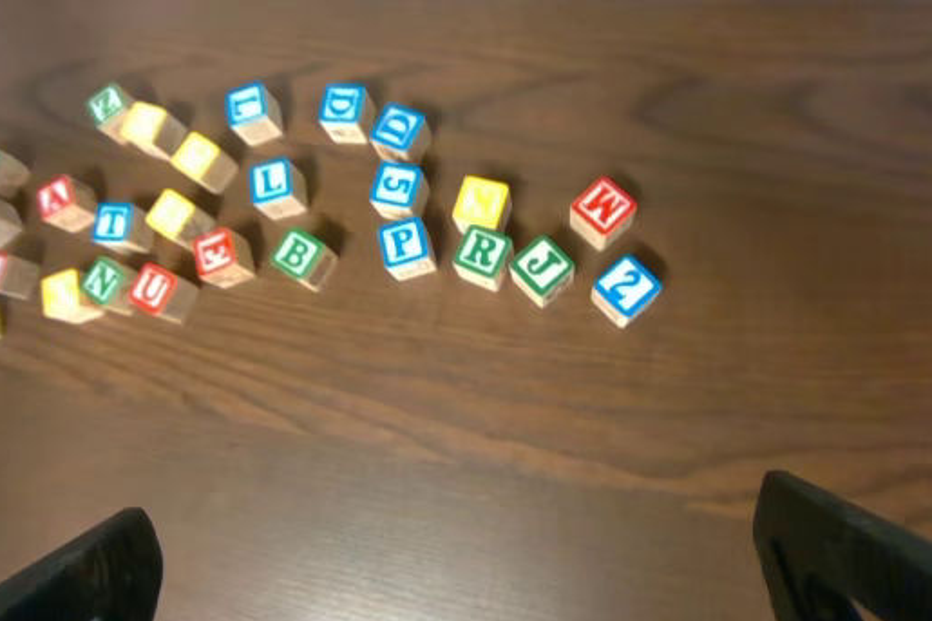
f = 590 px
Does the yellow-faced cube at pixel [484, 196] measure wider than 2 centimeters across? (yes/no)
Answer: Yes
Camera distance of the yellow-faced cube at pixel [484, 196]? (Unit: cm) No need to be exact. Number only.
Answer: 38
